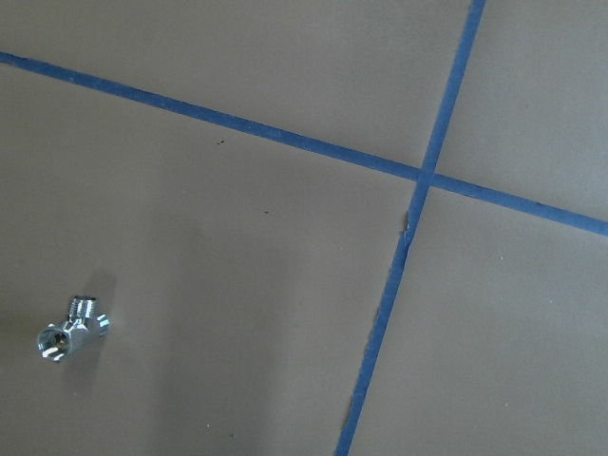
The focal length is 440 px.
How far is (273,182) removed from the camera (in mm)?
342

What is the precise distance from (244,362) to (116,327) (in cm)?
10.6

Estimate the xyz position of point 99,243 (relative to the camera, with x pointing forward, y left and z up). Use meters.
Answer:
(0.349, 0.163, -0.014)

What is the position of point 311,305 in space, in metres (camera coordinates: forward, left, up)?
(0.343, -0.005, -0.062)

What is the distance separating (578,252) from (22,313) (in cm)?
43.9

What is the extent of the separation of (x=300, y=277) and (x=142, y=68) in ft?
0.67

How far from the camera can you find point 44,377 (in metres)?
0.35

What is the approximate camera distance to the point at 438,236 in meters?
0.34

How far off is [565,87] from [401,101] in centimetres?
12.4

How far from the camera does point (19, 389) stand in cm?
35.4

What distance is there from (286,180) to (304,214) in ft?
0.10

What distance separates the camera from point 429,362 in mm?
340

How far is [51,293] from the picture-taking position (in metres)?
0.35

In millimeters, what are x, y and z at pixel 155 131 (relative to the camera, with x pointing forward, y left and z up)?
(345, 118, 75)

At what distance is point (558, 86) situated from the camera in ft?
1.09

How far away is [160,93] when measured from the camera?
0.34m

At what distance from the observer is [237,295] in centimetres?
34.5

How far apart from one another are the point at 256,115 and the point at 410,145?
4.80 inches
